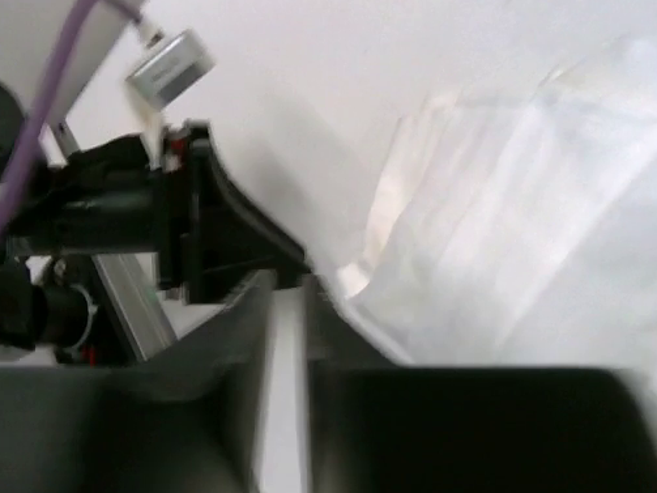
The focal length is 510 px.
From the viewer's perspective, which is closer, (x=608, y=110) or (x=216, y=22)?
(x=608, y=110)

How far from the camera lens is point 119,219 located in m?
0.299

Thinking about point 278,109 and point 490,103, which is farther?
point 278,109

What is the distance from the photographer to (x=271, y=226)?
1.102 ft

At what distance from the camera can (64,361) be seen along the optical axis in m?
0.499

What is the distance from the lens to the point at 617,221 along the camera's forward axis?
292 millimetres

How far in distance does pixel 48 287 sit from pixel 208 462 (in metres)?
0.504

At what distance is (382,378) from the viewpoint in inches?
1.35

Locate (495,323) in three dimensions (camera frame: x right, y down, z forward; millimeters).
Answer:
(99, 46, 307)

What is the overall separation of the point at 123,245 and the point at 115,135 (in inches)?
12.33

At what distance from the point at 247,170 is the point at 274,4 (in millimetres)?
165

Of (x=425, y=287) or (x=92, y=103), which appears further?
(x=92, y=103)

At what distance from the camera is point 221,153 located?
0.472 metres

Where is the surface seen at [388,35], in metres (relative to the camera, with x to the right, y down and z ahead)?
(0.047, -0.167, 0.399)

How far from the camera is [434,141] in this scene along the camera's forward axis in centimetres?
35.7

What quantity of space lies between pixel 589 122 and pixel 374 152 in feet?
0.475

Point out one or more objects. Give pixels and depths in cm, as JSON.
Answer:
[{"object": "clothing", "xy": [542, 236], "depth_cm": 30.7}]

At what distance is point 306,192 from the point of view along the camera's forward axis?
41.1 cm
